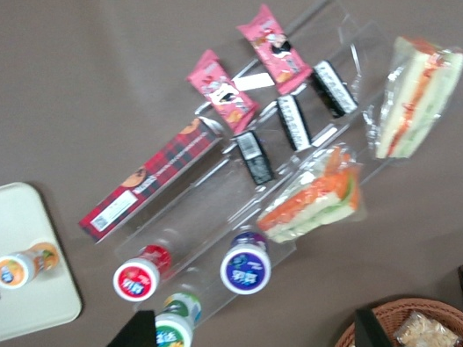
Distance of the yoghurt cups from the lens in cm?
37.7cm
How wide should I open the fingers to get around the yoghurt cups in cm?
5.4cm
